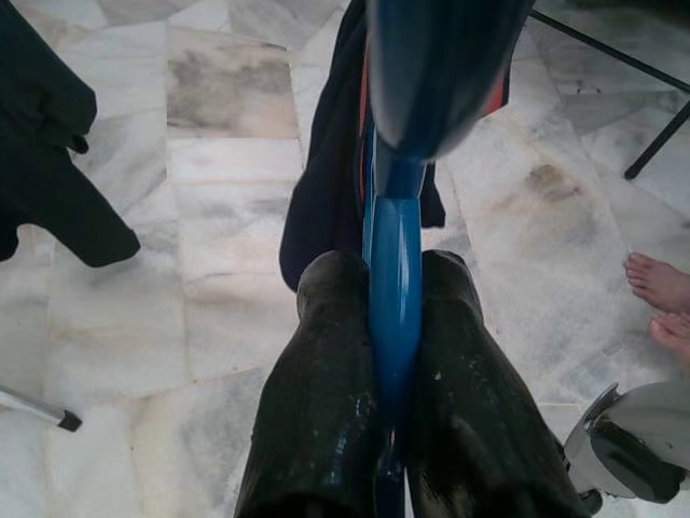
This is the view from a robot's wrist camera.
1. What's the camera's distance to point (133, 36) (centimetres)? Tell me briefly.
About 110.9 cm.
2. Depth reading at point (668, 331) (centimetres)? Tell me briefly.
73.0 cm from the camera.
3. What's the additional depth of point (577, 81) compared with point (204, 457) (centimetres)? Tell me briefly.
Roughly 29.9 cm.
4. How far is point (130, 38) from me, looking through this camera (centimetres)? Tell me briefly.
It's roughly 110.7 cm from the lens.
5. Now find how far point (668, 331) is from point (259, 36). Answer in centimetres. Tell me briefly.
They're about 110.6 cm apart.
6. How far is point (590, 103) from where the picture was taken (centimetres)? Tell me briefly.
That's 101.3 cm.
